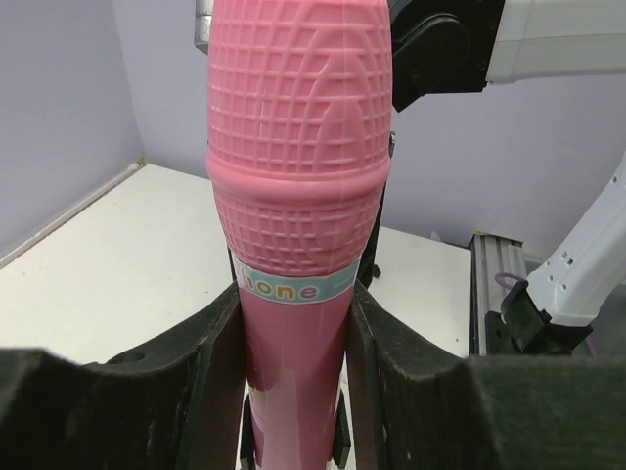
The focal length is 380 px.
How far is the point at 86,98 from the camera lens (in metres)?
0.69

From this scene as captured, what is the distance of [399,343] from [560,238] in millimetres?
772

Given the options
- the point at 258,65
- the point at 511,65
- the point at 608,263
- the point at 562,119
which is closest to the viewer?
the point at 258,65

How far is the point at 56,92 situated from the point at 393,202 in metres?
0.63

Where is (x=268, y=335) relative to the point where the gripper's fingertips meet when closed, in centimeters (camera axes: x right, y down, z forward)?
(-0.7, 0.9, -3.9)

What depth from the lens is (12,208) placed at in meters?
0.60

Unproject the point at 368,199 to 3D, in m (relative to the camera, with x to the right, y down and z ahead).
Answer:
(0.012, -0.009, 0.088)

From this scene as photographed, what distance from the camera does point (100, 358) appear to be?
19.13 inches

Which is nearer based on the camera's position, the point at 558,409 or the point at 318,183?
the point at 558,409

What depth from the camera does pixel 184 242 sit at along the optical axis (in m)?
0.67

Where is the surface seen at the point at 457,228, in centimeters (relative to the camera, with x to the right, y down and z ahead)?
(28.5, -2.2, 76.7)

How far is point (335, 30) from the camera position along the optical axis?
67mm

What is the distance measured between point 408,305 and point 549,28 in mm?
448

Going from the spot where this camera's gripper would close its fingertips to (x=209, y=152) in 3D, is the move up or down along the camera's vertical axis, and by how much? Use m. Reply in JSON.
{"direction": "up", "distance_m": 0.039}

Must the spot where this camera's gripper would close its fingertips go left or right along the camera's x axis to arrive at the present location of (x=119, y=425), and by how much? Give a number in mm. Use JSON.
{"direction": "left", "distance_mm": 21}

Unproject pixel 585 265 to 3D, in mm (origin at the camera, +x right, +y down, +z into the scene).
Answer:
(266, 26, 373)

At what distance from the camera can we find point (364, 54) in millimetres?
71

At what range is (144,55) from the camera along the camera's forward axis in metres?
0.73

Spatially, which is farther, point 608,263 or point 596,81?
point 596,81

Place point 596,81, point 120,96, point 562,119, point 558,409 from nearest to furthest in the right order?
point 558,409 → point 596,81 → point 562,119 → point 120,96

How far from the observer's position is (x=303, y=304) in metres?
0.10

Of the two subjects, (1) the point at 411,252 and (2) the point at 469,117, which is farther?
(1) the point at 411,252

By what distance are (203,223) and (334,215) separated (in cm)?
66.1

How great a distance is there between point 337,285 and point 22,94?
0.69 metres

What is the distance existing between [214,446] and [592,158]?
732 millimetres

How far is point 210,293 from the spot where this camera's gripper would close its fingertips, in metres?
0.47

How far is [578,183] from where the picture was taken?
25.49 inches
